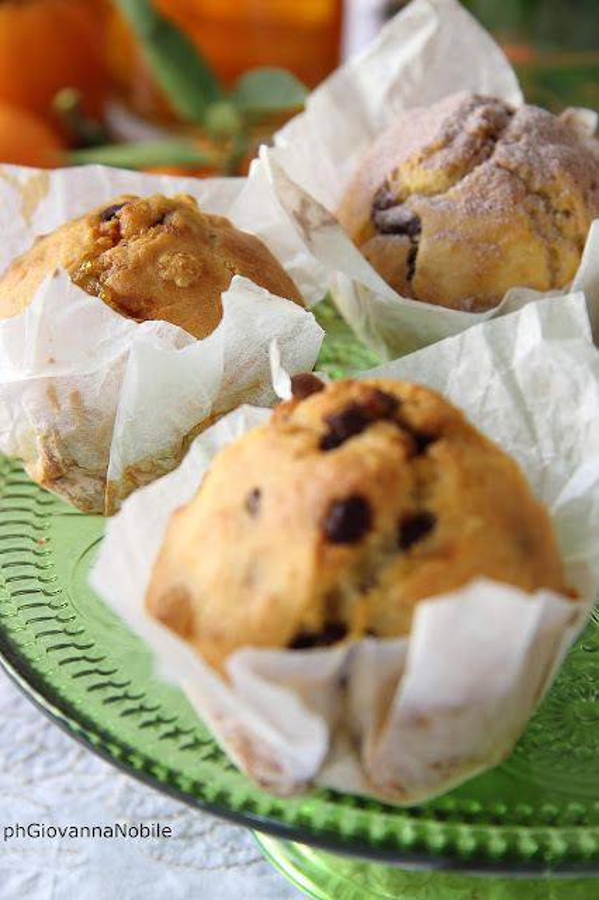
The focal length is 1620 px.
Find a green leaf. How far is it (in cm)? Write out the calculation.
Position in the image: (146, 155)
Edge pixels: (65, 155), (224, 155)
Size in the image = 224 − 65 = 159 px
True size ≈ 6.0 cm
Depth = focal length × true size ÷ size in the image = 1620 × 6.0 ÷ 159 = 61.1 cm
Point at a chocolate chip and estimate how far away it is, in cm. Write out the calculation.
Position in the image: (357, 418)
Edge pixels: (321, 442), (394, 397)
Size in the image = √((394 − 321)² + (442 − 397)²) = 86 px
True size ≈ 1.5 cm
Depth = focal length × true size ÷ size in the image = 1620 × 1.5 ÷ 86 = 28.3 cm
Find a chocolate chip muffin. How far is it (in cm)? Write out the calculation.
Position in the image: (345, 525)
Edge pixels: (151, 580), (522, 474)
Size in the image = √((522 − 151)² + (580 − 474)²) = 386 px
True size ≈ 6.4 cm
Depth = focal length × true size ÷ size in the image = 1620 × 6.4 ÷ 386 = 26.9 cm
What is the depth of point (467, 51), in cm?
43.5
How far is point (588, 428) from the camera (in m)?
0.304
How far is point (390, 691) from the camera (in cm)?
25.7
